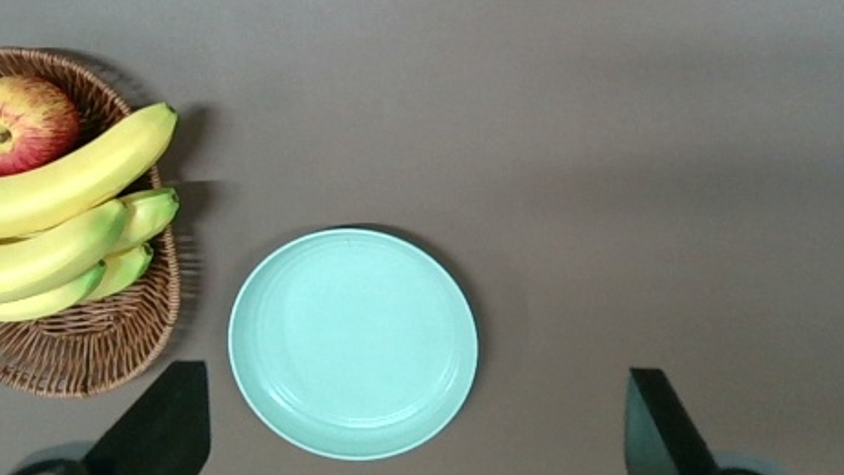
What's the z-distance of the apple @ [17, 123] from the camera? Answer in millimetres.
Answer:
484
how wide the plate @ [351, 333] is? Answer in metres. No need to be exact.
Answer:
0.20
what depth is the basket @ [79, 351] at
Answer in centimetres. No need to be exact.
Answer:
58
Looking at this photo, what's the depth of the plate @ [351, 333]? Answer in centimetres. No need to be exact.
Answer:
58
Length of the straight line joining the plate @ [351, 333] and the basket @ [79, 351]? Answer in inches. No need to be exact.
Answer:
9
